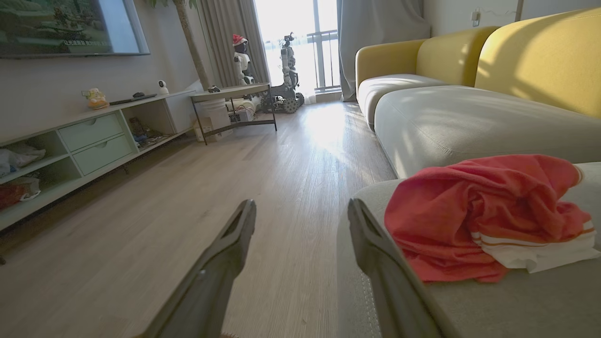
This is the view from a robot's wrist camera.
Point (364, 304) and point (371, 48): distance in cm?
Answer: approximately 285.9 cm
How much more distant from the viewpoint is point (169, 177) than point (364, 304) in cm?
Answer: approximately 137.5 cm
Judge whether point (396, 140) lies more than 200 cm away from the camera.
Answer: no
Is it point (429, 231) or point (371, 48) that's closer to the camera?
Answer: point (429, 231)
